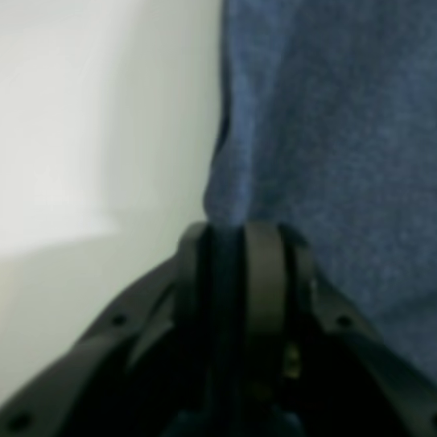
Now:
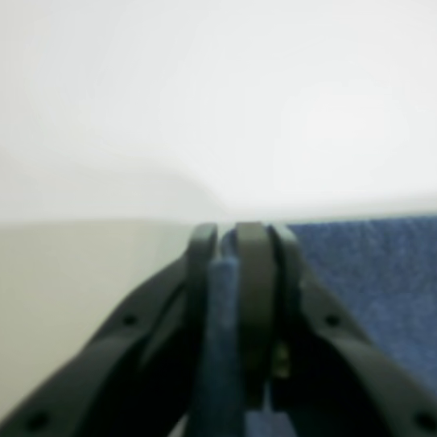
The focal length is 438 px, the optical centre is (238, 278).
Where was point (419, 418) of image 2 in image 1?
on the gripper
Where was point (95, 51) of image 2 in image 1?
out of view
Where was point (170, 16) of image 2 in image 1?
out of view
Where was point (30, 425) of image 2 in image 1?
on the gripper
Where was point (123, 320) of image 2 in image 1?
on the gripper
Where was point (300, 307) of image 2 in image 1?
on the gripper
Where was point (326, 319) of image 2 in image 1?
on the gripper
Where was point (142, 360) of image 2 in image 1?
on the gripper
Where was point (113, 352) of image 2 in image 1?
on the gripper
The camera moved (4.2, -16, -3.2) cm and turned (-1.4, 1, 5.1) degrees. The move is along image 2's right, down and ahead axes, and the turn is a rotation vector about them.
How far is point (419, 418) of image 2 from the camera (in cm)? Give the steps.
In image 1: it moves with the camera, so can't triangulate
Depth: about 6.4 cm
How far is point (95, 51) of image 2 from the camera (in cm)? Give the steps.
In image 1: out of view, so can't triangulate
Depth: about 13.2 cm
